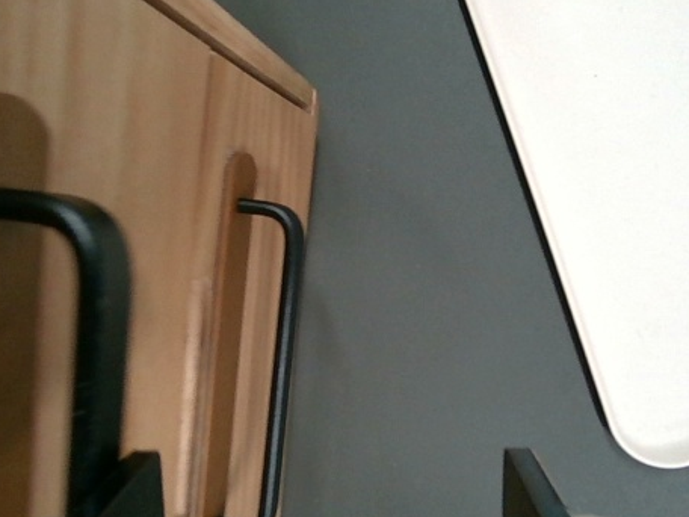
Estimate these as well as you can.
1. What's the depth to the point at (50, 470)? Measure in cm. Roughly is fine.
It's 17 centimetres away.
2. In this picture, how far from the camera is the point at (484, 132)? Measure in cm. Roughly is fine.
Maybe 38 centimetres.
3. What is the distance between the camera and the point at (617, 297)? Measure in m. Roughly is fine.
Around 0.36 metres.
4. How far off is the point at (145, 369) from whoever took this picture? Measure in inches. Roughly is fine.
The point at (145, 369) sits about 9 inches away.
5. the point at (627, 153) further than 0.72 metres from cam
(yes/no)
no
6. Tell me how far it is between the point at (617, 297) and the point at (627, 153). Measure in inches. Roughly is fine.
About 4 inches, straight-line.
